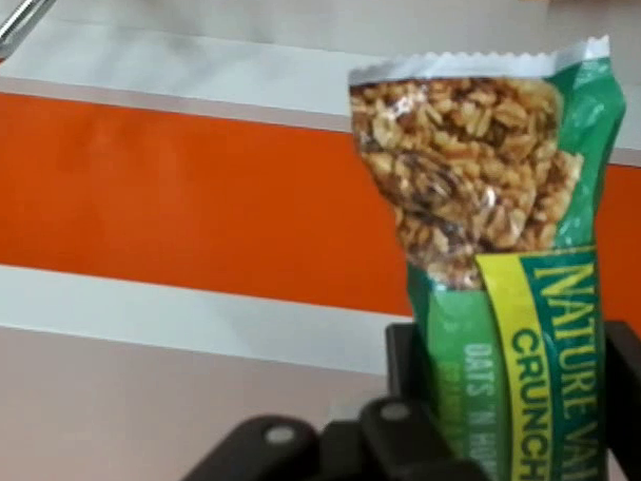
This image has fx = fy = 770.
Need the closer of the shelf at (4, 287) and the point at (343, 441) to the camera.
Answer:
The point at (343, 441) is closer to the camera.
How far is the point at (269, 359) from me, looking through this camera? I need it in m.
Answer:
It's about 0.234 m away.
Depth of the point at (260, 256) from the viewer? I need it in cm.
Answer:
It's about 54.5 cm away.
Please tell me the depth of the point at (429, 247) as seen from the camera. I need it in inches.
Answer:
Around 5.7 in.
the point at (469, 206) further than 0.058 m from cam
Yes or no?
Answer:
Yes.
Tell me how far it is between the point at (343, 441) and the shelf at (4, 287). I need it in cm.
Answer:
I'd say 16.8 cm.
